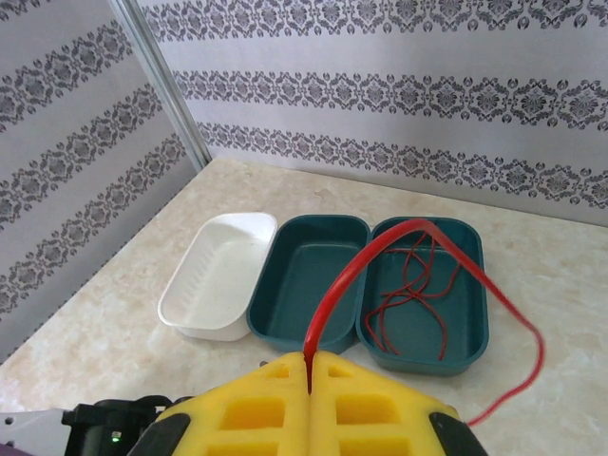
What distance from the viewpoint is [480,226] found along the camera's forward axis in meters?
0.649

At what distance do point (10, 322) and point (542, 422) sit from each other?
0.898 m

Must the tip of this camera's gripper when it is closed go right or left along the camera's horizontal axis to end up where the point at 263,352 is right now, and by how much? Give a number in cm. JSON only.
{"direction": "left", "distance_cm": 6.3}

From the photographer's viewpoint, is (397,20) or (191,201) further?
(191,201)

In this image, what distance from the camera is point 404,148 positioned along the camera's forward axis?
686 mm

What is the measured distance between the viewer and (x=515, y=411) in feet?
1.465

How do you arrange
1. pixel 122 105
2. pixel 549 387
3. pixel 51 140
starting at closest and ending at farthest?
pixel 549 387
pixel 51 140
pixel 122 105

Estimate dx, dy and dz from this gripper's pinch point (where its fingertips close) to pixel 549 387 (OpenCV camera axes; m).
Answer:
(0.302, 0.156, 0.363)

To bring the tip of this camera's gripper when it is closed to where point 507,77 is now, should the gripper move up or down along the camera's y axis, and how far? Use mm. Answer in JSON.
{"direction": "up", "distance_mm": 251}

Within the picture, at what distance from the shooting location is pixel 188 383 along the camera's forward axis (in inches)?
22.39

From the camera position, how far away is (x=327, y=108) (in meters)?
0.711

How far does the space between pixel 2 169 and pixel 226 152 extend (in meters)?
0.470

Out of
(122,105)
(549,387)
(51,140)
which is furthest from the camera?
(122,105)

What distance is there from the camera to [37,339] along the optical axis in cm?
69.8

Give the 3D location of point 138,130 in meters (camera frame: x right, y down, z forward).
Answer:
(-0.383, -0.234, 0.858)

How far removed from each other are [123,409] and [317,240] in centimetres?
43.6

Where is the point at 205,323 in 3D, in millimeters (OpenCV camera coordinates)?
(-168, 156, 635)

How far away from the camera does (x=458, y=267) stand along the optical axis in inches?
23.24

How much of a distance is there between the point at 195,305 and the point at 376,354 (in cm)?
34.8

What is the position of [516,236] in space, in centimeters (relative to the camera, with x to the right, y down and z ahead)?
(35.3, 0.7, 61.8)

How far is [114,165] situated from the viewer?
0.828m

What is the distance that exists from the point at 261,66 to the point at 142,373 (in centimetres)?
58.9

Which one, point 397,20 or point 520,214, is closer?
point 397,20

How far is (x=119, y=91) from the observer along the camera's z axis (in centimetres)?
79.8

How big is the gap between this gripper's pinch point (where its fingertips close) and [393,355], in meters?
0.399

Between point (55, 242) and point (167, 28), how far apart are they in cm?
49.7

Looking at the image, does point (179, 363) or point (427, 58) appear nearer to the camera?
point (427, 58)
